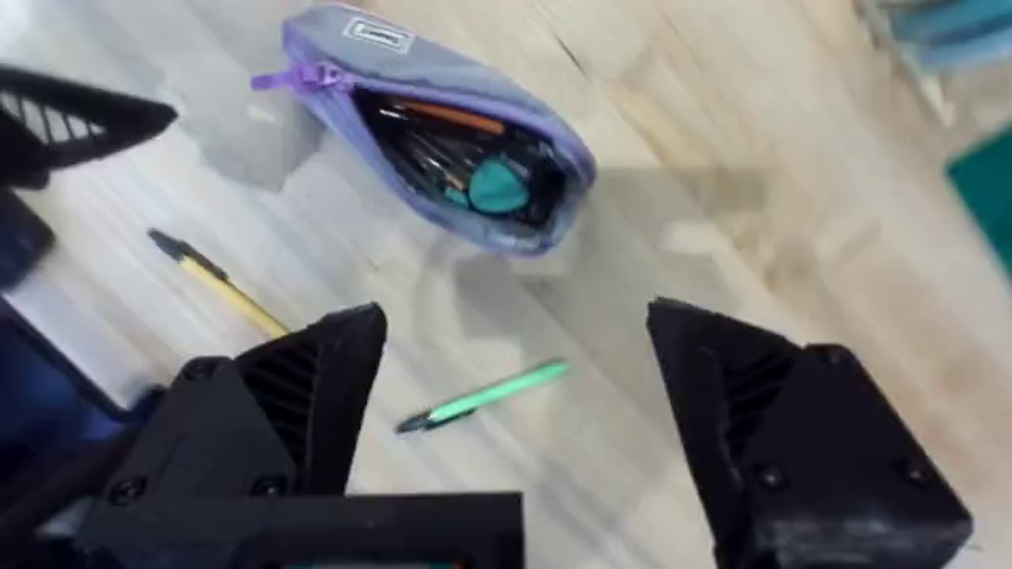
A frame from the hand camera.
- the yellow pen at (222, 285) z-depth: 44.0 cm
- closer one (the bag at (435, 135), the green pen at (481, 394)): The bag
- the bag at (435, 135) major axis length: 20.7 cm
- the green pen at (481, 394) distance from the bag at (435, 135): 19.8 cm
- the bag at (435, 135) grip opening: 9.3 cm
